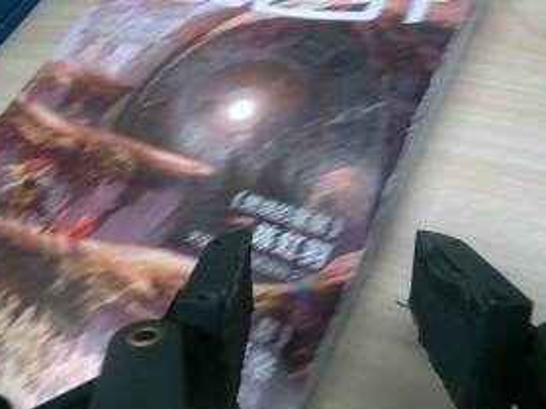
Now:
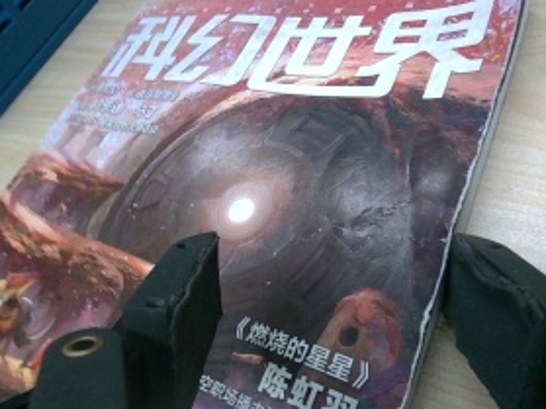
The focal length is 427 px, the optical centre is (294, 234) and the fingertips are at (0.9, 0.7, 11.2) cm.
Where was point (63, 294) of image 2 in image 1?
[79, 175]
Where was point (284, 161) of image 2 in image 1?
[282, 71]
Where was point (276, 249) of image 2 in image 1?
[271, 139]
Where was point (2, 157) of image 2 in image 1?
[5, 80]
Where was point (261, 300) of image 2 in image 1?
[255, 178]
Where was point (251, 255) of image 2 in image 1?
[248, 144]
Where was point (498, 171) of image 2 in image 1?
[462, 84]
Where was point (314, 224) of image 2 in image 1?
[304, 120]
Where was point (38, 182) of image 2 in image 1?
[52, 86]
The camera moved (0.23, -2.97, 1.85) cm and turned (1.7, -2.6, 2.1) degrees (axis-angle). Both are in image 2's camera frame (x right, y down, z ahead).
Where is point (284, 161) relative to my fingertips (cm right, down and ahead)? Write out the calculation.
Same point in image 1: (282, 71)
Lens distortion: small
Without the rotation = (282, 71) rotated by (-1.7, 2.6, -2.1) degrees = (296, 86)
Disparity in y = 86 - 161 = -75 px
Pixels from centre = 86 - 234 = -148 px
Depth = (focal length × move down - pixels from centre × move ahead) / disparity = (427 × (-2.97) - (-148) × 1.85) / (-75) = (-1268.19 - (-273.8)) / (-75) = -994.39 / (-75) = 13.3 cm
Right of the camera = (x - centre x) × depth / focal length = (284 - 294) × 13.3 / 427 = -0.3 cm
Down from the camera = (y - centre y) × depth / focal length = (161 - 234) × 13.3 / 427 = -2.3 cm
Offset = (right, down, depth) - fingertips = (-0.3, -2.3, 13.3) - (0.9, 0.7, 11.2) = (-1.2, -3.0, 2.1) cm
Between the fingers? no
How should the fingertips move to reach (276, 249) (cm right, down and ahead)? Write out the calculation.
Same point in image 1: (271, 139)
Lens distortion: small
Without the rotation = (271, 139) rotated by (-1.7, 2.6, -2.1) degrees = (287, 153)
Disparity in y = 153 - 249 = -96 px
Pixels from centre = 153 - 234 = -81 px
Depth = (focal length × move down - pixels from centre × move ahead) / disparity = (427 × (-2.97) - (-81) × 1.85) / (-96) = (-1268.19 - (-149.85)) / (-96) = -1118.34 / (-96) = 11.6 cm
Right of the camera = (x - centre x) × depth / focal length = (276 - 294) × 11.6 / 427 = -0.5 cm
Down from the camera = (y - centre y) × depth / focal length = (249 - 234) × 11.6 / 427 = 0.4 cm
Offset = (right, down, depth) - fingertips = (-0.5, 0.4, 11.6) - (0.9, 0.7, 11.2) = (-1.4, -0.3, 0.4) cm
Between the fingers? maybe
